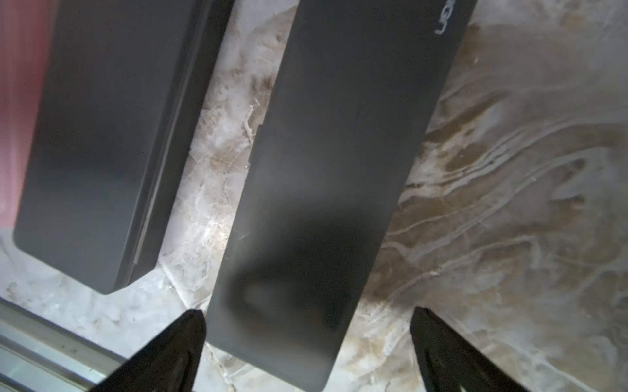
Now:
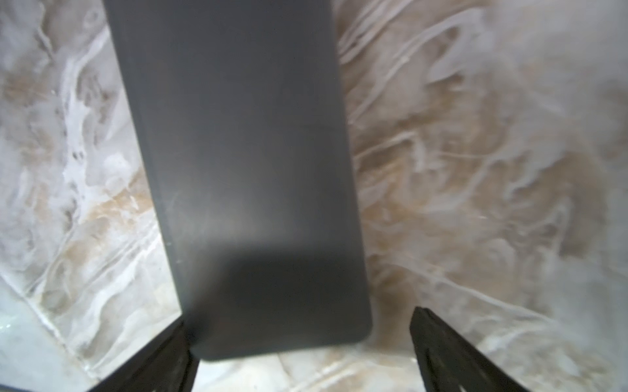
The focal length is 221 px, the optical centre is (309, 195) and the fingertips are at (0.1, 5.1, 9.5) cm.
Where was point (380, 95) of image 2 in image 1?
[508, 203]
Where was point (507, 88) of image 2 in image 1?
[624, 213]
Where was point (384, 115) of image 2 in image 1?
[509, 219]
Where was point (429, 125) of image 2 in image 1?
[548, 232]
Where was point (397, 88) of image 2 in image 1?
[524, 199]
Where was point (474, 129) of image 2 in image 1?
[589, 242]
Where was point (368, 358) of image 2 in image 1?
out of view
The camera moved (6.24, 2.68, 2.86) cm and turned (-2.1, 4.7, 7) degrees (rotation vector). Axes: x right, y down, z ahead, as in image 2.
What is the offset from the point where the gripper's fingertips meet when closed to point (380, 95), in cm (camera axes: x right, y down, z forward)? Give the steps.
In image 1: (508, 203)
Lens distortion: small
Corrected for the turn = (508, 203) rotated by (2.1, -4.7, -7) degrees = (477, 173)
Disparity in x = 477 − 380 = 97 px
Pixels from centre = 477 − 309 = 168 px
Depth = (focal length × move right − pixels from centre × move ahead) / disparity = (221 × 6.24 − 168 × 2.86) / 97 = (1379.04 − 480.48) / 97 = 898.56 / 97 = 9.3 cm
Right of the camera ≈ 3.0 cm
Down from the camera ≈ -3.9 cm
From the fingertips = (right, down, depth) − fingertips = (3.0, -3.9, 9.3) − (0.1, 5.1, 9.5) = (2.9, -9.0, -0.2) cm
Between the fingers? no
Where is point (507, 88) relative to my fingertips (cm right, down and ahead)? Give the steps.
In image 1: (624, 213)
Lens distortion: small, but non-square pixels can throw off triangulation
Estimated depth ≈ 9.1 cm
Right of the camera ≈ 8.2 cm
Down from the camera ≈ -4.1 cm
From the fingertips = (right, down, depth) − fingertips = (8.2, -4.1, 9.1) − (0.1, 5.1, 9.5) = (8.1, -9.2, -0.4) cm
Between the fingers? no
